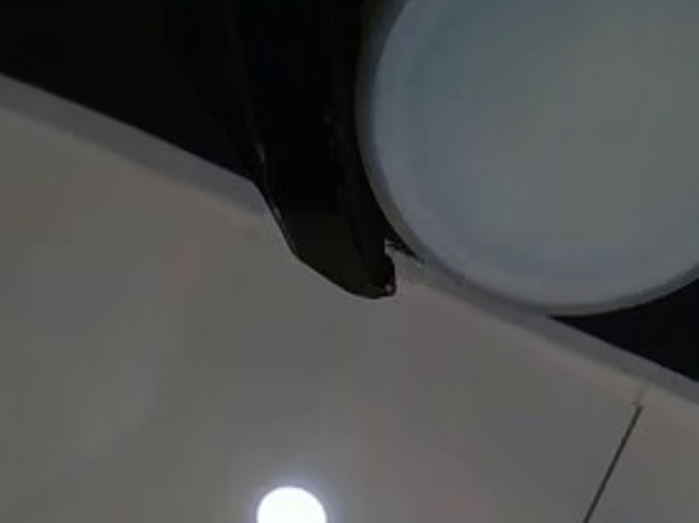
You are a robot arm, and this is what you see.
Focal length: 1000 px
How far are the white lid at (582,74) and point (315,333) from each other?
68.0 centimeters
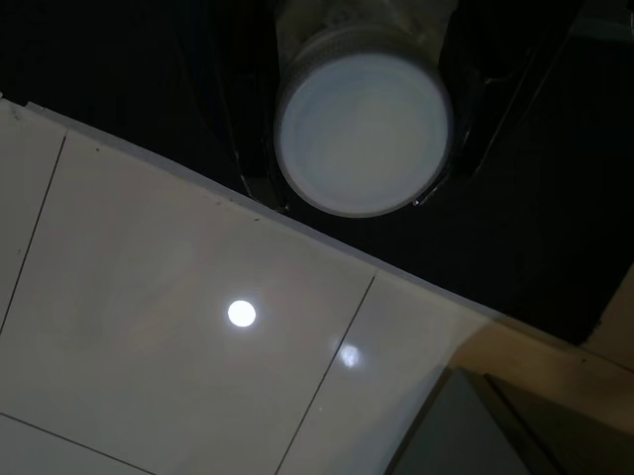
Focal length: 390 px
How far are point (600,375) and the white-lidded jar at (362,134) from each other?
97.9 centimeters
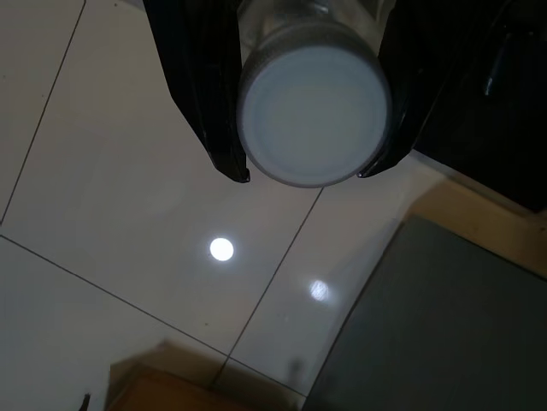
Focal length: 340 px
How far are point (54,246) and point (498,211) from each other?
101.6 centimeters
